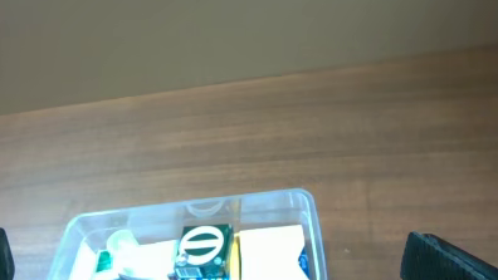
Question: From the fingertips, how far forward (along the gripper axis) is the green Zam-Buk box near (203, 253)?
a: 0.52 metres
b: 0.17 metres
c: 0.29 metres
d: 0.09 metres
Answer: c

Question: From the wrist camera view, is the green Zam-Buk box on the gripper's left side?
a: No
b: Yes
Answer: b

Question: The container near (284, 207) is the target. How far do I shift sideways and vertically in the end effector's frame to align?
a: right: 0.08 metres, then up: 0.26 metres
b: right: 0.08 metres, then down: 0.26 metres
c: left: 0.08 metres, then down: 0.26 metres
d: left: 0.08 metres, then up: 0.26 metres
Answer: b

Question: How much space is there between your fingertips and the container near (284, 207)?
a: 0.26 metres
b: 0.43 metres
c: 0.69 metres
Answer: b

